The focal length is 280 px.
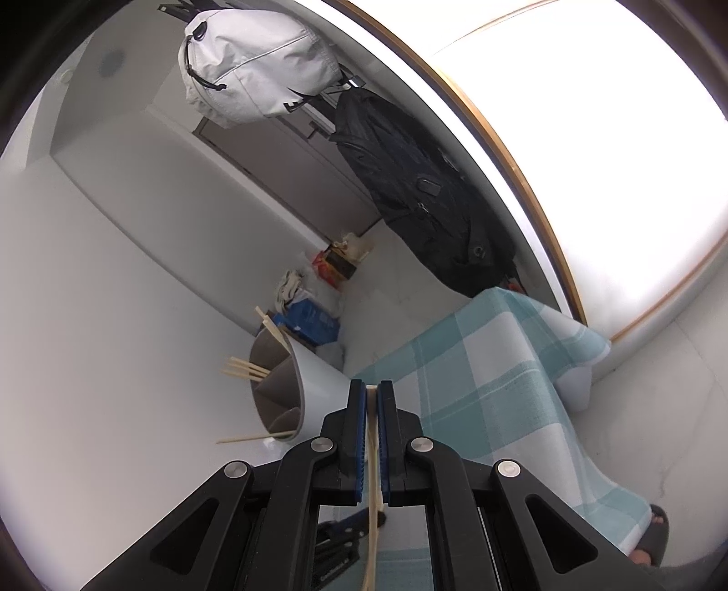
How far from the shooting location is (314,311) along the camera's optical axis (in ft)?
5.176

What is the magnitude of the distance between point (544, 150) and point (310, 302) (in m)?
1.489

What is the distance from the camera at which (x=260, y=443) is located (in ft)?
3.729

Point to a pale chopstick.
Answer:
(373,477)

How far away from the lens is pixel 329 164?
7.228ft

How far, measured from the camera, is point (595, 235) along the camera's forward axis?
0.273 metres

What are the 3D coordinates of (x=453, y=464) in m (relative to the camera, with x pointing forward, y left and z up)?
(0.067, -0.022, -0.041)

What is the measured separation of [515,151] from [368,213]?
2431 mm

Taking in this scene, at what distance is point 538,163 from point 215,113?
0.457 meters

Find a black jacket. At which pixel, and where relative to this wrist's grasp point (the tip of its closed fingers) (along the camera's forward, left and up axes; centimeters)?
[422,191], offset (26.4, -7.5, 22.5)

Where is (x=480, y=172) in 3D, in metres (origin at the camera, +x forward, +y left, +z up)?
(0.267, -0.120, 0.159)

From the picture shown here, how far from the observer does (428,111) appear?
0.737 ft

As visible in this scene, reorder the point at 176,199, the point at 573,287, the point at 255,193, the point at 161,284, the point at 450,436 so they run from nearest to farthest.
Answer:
the point at 450,436 → the point at 573,287 → the point at 161,284 → the point at 176,199 → the point at 255,193

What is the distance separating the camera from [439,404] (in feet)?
0.961

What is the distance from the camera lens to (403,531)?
0.696 feet

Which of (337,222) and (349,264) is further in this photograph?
(337,222)

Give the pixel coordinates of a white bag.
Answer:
[255,63]

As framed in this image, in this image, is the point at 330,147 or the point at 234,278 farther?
the point at 330,147

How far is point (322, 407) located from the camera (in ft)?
0.906

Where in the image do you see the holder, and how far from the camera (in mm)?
(291, 387), 322 mm

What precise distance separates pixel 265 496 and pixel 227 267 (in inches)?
72.72
